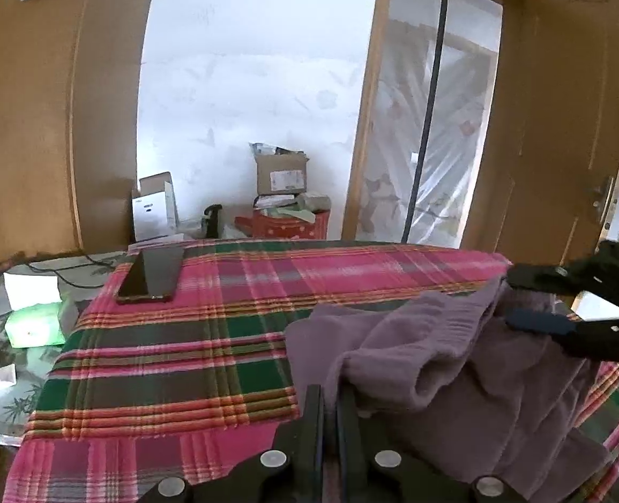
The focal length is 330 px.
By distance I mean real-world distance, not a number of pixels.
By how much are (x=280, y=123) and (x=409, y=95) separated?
2.540ft

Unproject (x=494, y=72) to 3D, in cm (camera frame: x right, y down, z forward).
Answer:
(108.1, -115.4, 156.3)

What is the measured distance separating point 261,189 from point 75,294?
2.756ft

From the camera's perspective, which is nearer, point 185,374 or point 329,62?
point 185,374

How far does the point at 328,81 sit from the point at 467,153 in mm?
997

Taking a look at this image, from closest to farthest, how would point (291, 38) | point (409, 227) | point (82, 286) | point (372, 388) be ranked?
point (372, 388)
point (82, 286)
point (291, 38)
point (409, 227)

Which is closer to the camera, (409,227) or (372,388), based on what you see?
(372,388)

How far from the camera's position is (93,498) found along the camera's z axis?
13.9 centimetres

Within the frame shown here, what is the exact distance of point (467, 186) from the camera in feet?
6.091

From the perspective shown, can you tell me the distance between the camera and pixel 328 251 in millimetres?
555

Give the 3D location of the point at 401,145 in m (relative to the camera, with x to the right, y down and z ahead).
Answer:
(0.496, -0.600, 1.716)

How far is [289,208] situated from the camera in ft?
4.121

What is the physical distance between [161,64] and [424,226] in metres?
1.687

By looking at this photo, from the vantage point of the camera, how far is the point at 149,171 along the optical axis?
1324mm

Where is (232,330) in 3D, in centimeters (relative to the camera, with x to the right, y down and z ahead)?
(-8.2, 8.2, 33.5)

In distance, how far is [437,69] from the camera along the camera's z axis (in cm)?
153.6

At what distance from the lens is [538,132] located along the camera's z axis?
47.04 inches

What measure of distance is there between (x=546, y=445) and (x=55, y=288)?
675 millimetres

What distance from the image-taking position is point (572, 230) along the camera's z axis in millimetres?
966

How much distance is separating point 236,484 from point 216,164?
1422 mm

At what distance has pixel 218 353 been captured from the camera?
299 mm

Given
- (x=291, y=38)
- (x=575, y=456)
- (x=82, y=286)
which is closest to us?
(x=575, y=456)
